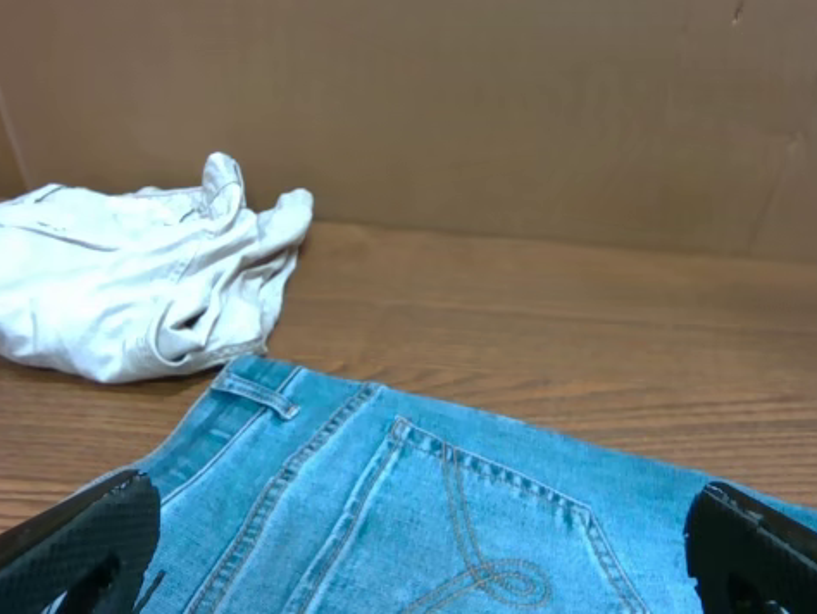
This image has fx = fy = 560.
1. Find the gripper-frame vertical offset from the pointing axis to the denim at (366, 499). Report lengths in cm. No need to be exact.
Down: 13 cm.
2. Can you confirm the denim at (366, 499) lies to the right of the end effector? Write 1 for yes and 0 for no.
0
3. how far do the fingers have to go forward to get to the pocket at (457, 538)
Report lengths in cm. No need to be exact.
12 cm.
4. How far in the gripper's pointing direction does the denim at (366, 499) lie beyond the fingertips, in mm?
131 mm.
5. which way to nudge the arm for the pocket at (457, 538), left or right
Right.
